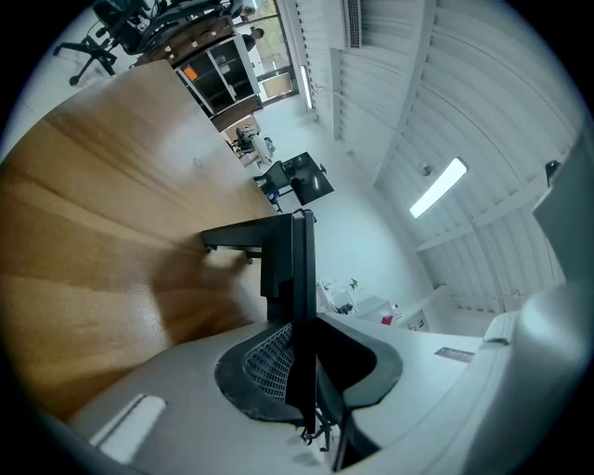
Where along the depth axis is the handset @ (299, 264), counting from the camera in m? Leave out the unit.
0.09
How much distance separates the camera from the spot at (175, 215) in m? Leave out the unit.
0.09
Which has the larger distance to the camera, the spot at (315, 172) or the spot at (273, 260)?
spot at (315, 172)
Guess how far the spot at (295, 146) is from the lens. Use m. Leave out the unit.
3.22
